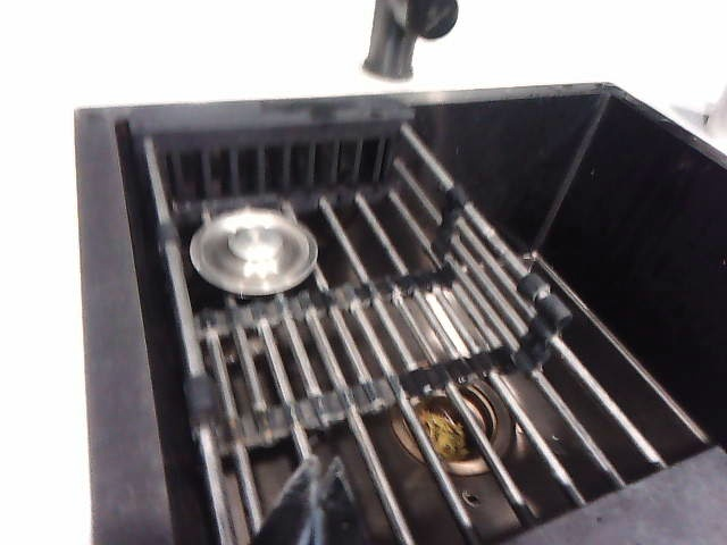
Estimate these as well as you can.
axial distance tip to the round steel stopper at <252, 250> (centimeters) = 25.1
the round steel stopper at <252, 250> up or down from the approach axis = down
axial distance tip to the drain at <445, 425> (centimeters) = 28.5
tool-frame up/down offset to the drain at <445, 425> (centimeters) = down 27.4
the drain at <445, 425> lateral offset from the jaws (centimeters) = right 7.3
